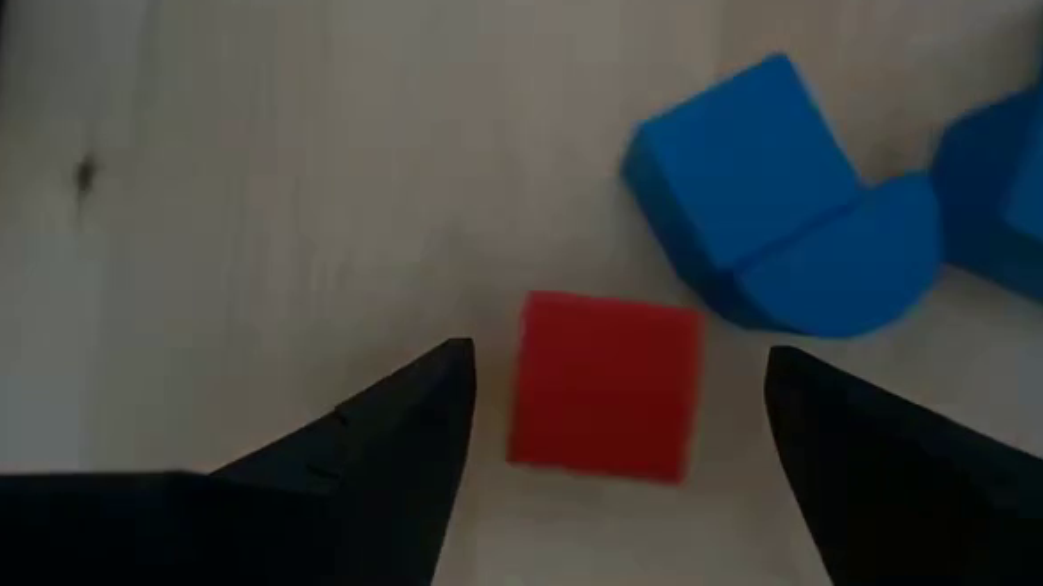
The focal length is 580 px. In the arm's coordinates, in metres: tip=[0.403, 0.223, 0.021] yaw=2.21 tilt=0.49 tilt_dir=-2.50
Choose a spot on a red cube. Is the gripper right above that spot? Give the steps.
Red cube: at (607, 387)
Spot straight below the gripper: (622, 369)
Gap right in the picture ≈ -0.004 m
Gap up in the picture ≈ -0.002 m
Picture right, in the arm's axes = (cos(yaw), sin(yaw)) = (cos(2.21), sin(2.21)) = (-0.597, 0.803)
Picture up, in the arm's axes = (-sin(yaw), cos(yaw)) = (-0.803, -0.597)
Move = gap right × picture right + gap up × picture up = -0.004 × (-0.597, 0.803) + (-0.002) × (-0.803, -0.597) = (0.004, -0.002) m
New position = tip + move = (0.403, 0.223) + (0.004, -0.002) = (0.407, 0.221) m
Distance to move = √(0.004² + (-0.002)²) = 0.004 m
Lined up (within 0.02 m)? 0.004 < 0.02, so yes
